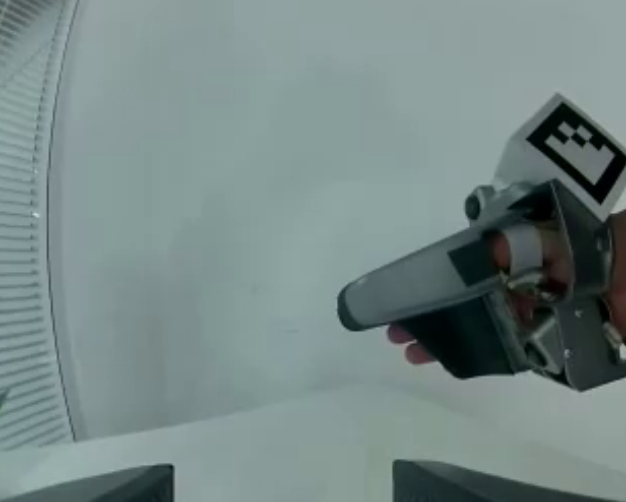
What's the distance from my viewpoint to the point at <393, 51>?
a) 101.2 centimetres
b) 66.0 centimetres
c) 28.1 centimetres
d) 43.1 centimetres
b)

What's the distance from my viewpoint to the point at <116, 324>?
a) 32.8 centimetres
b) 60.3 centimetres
b)

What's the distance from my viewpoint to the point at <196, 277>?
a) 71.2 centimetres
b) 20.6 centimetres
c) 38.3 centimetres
a)

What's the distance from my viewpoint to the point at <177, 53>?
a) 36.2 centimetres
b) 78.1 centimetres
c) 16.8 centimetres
b)

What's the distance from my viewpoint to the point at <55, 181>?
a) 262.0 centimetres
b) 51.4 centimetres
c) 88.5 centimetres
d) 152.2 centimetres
b)

